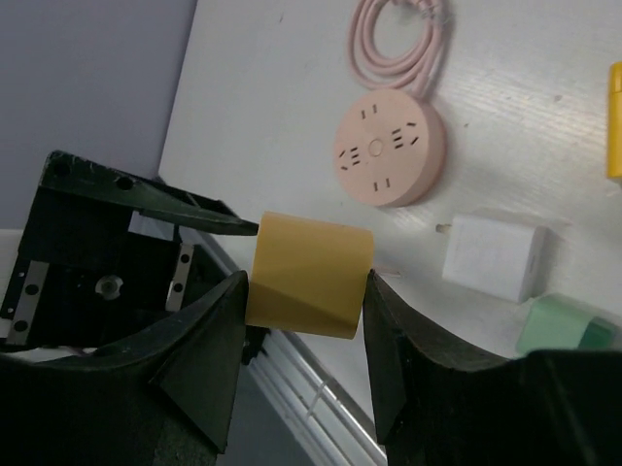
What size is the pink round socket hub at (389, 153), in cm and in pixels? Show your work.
Physical span ≈ 9.7 cm
Opposite edges: (389, 89), (389, 206)
Apparent span = 206 - 89 = 117 px
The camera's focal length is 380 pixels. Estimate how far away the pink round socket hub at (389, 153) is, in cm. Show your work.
Distance from the camera = focal length × physical span / apparent span = 380 × 9.7 / 117 = 31.5 cm
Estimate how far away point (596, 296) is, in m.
0.245
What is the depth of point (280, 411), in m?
0.468
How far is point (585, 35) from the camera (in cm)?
24.6
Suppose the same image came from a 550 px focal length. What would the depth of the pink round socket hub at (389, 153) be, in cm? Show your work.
Distance from the camera = focal length × physical span / apparent span = 550 × 9.7 / 117 = 45.6 cm
